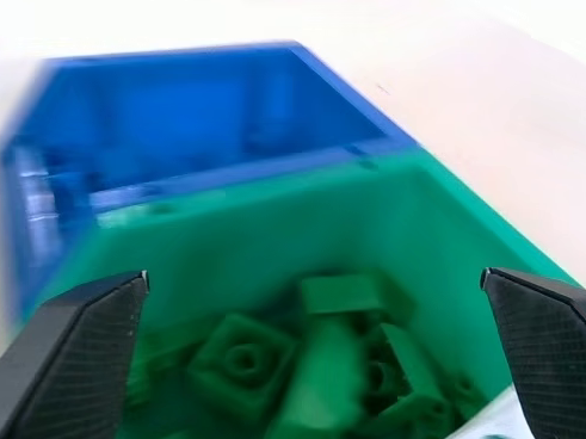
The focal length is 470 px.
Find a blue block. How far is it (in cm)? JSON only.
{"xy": [117, 131], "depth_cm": 26.0}
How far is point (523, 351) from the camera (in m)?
0.087
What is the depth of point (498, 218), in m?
0.184
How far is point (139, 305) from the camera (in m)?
0.095
